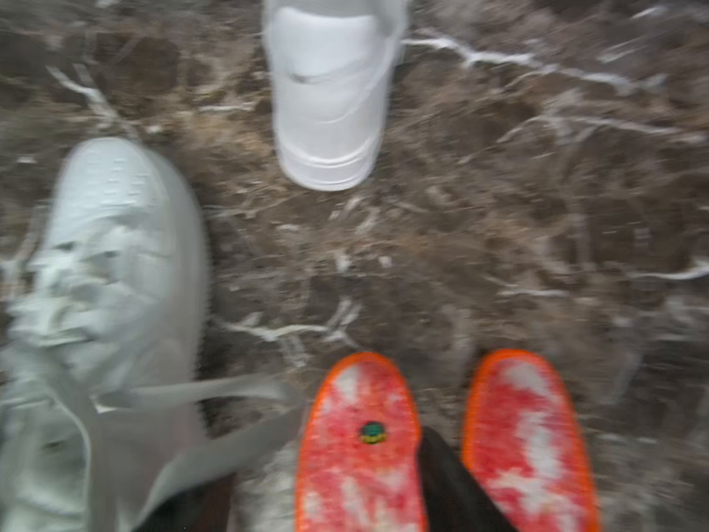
What is the depth gap between the gripper fingertips and the shoe near 333,43, along the approach direction only?
approx. 9.1cm
Based on the hand-eye camera, up or down to aim at the shoe near 333,43?
up
